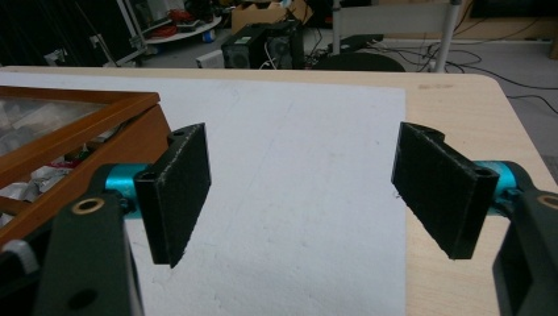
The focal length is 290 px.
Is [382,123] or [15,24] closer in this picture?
[382,123]

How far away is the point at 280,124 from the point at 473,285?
213mm

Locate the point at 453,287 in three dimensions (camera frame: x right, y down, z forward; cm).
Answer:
(10.3, 7.7, 16.8)

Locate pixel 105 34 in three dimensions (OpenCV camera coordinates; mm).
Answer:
(-1222, -866, 2005)

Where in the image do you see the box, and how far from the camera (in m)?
(99, 132), 0.214 m

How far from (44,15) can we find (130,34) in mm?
1098

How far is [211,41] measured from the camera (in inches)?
107.04

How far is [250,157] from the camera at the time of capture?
10.77 inches

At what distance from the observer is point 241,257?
193 millimetres

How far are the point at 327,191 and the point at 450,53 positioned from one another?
2.207 m

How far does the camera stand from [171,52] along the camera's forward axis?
8.598 ft

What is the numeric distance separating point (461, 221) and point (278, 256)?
13.5cm

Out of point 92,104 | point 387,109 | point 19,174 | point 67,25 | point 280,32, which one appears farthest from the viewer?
point 280,32

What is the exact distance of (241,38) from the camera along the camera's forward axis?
1.596 m

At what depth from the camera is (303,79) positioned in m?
0.409

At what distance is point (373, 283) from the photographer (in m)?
0.169

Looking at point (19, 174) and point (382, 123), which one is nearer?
point (19, 174)

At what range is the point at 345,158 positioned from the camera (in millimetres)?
256
